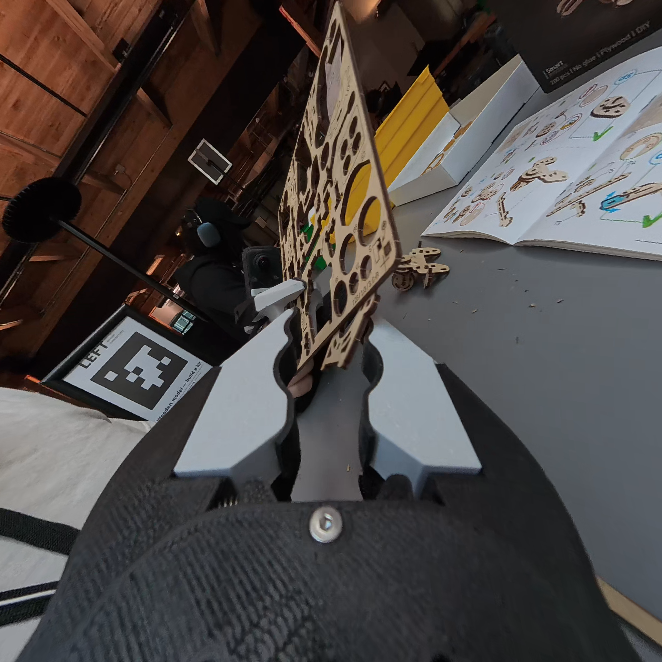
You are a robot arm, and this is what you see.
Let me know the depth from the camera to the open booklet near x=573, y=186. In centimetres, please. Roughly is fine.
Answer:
I'd estimate 17 cm.
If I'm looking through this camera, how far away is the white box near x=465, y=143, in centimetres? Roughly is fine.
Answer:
About 31 cm from the camera.
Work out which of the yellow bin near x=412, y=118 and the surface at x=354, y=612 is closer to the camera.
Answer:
The surface at x=354, y=612 is in front.
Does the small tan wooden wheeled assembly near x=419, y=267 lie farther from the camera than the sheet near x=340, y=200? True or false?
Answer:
true
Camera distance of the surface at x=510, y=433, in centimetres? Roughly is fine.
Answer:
The depth is 7 cm.
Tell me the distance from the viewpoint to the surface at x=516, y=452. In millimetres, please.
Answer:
Estimated at 66 mm.
